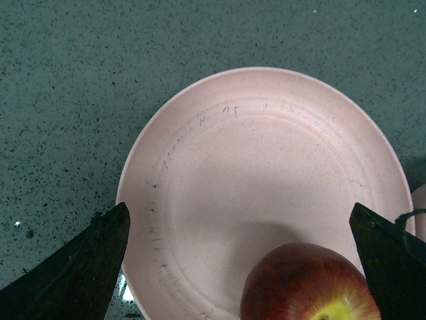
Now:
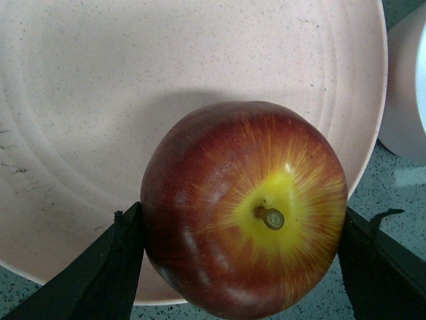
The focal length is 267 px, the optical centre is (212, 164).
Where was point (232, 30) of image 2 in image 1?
[302, 185]
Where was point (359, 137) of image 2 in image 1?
hidden
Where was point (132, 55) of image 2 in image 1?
[238, 197]
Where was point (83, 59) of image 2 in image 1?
[210, 198]
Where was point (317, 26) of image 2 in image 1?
[361, 185]
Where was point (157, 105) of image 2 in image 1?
[250, 231]
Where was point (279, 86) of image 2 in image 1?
[333, 225]
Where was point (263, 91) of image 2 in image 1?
[322, 228]
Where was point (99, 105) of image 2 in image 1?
[215, 227]
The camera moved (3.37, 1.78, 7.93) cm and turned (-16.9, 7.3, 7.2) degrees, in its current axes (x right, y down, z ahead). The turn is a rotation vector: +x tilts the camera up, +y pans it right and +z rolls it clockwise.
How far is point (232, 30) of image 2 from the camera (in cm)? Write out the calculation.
Match in image 1: (302, 185)
Lens distortion: small
Corrected for the turn = (302, 185) rotated by (16.9, -7.3, -7.2) degrees = (264, 97)
Parallax in y = 97 - 30 = 67 px
Pixels from centre = 97 - 164 = -67 px
Depth = (focal length * move down - pixels from centre * move ahead) / parallax = (267 * 1.78 - (-67) * 7.93) / 67 = (475.26 - (-531.31)) / 67 = 1006.57 / 67 = 15.0 cm
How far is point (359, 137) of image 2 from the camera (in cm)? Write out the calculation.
Match in image 1: hidden, so can't triangulate
Depth ~ 15.2 cm
